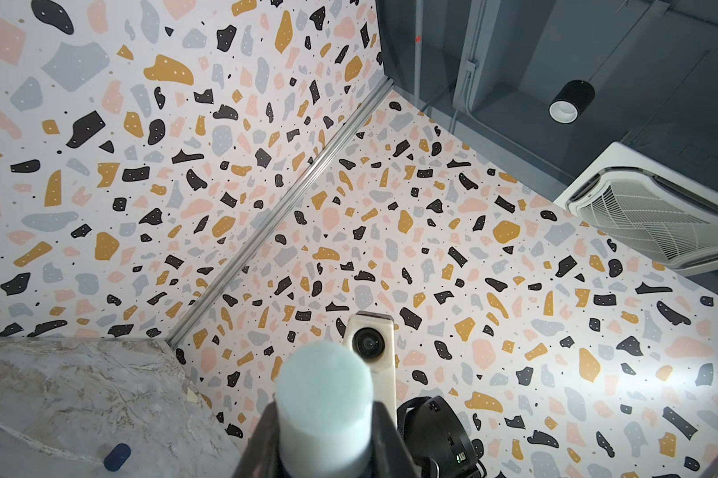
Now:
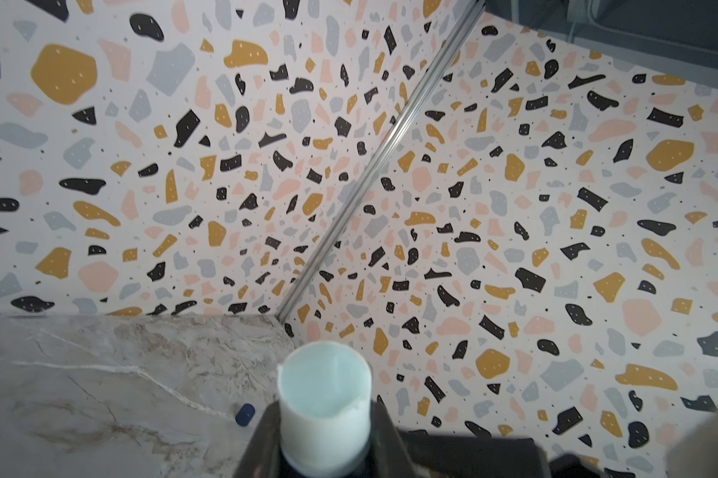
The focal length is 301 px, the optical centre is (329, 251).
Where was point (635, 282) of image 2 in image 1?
[481, 326]
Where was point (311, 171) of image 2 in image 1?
[226, 194]
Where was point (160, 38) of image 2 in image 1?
[68, 30]
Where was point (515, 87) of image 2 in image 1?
[411, 157]
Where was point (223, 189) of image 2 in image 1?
[122, 200]
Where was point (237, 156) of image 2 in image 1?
[145, 168]
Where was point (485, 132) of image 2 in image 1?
[385, 187]
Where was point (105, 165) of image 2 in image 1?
out of view
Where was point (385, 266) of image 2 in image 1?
[290, 295]
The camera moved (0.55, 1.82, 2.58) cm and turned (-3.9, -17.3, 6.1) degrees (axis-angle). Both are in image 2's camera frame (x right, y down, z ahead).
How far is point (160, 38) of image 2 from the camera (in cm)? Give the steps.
Match in image 1: (68, 30)
Lens distortion: small, but non-square pixels can throw off triangulation
Estimated depth: about 39.7 cm
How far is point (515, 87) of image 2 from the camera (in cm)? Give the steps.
Match in image 1: (411, 157)
Lens distortion: small, but non-square pixels can throw off triangulation
Estimated depth: about 70.1 cm
